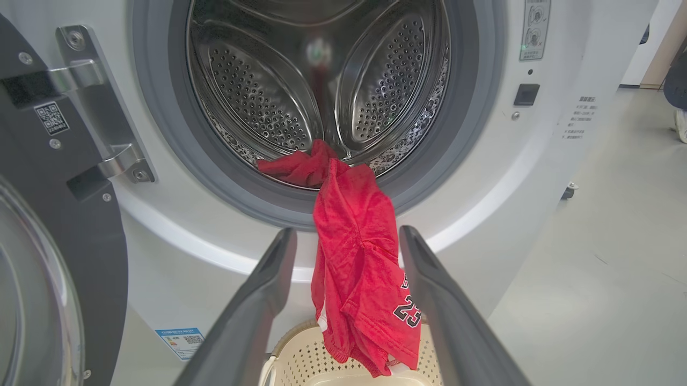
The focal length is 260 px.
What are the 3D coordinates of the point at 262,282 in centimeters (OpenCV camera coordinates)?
(-2.5, 2.3, 8.0)

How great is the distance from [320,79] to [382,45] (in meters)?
0.141

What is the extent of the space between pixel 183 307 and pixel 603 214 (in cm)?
123.9

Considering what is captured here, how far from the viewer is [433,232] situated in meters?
0.348

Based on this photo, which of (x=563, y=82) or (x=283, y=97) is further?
(x=283, y=97)

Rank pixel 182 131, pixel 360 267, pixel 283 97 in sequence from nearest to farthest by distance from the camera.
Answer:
1. pixel 182 131
2. pixel 360 267
3. pixel 283 97

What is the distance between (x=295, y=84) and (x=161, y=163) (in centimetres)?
38.5

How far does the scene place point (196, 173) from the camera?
26.4 centimetres

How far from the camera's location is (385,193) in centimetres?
32.5

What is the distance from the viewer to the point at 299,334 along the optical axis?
1.256 feet

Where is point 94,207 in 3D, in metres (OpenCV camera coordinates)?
(-0.201, -0.001, 0.203)

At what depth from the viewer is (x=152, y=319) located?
0.366m

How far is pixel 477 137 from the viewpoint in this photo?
276 mm

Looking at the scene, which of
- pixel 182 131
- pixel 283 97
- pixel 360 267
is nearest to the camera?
pixel 182 131

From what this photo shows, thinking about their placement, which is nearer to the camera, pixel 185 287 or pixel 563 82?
pixel 563 82

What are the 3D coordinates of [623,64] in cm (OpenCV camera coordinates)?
(26.2, -13.6, 22.8)

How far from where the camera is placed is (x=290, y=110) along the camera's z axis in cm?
58.9

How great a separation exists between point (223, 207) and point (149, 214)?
76mm

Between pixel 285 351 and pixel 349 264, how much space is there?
172mm

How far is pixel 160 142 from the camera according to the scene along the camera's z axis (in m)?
0.244

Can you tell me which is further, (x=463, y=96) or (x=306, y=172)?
(x=306, y=172)

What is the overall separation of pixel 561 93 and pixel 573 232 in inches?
29.99

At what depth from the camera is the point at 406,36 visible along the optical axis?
0.480 meters
